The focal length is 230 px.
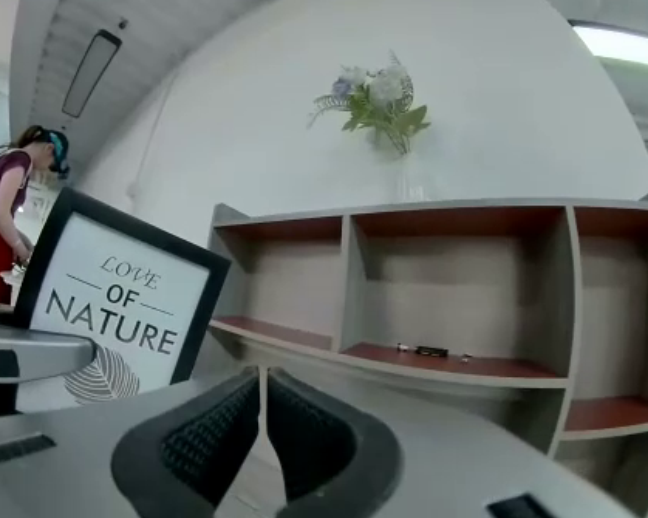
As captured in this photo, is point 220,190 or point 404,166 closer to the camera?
point 404,166

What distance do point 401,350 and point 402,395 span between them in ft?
0.30

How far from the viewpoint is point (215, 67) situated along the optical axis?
98.7 centimetres

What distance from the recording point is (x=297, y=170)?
2.010 ft

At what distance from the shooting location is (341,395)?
0.46 m

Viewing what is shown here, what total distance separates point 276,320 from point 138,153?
1.56m

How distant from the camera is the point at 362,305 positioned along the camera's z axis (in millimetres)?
457

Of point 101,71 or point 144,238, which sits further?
point 101,71

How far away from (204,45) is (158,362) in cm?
205.7

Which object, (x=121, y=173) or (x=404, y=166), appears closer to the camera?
(x=404, y=166)

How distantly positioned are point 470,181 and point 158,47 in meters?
2.33

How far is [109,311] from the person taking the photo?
129 mm

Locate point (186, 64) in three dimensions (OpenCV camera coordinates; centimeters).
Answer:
(-94.6, -149.9, 123.3)

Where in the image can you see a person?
(3, 200)

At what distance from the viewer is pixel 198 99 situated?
3.166 feet

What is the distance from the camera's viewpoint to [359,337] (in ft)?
1.47

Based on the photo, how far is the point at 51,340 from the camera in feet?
0.28

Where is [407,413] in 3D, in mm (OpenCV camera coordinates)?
(169, 286, 404)
